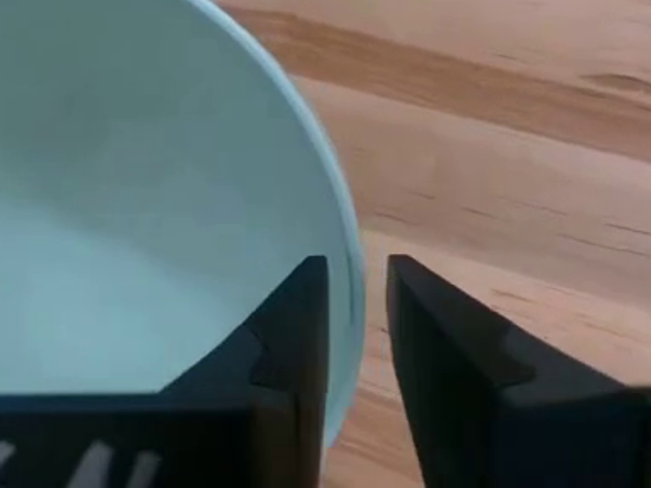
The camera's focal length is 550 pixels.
(1) In 3D, how far are the fingertips from the pale mint bowl at (x=48, y=183)? Answer in a sentence.
Solution: The distance separating the pale mint bowl at (x=48, y=183) from the fingertips is 12 cm.
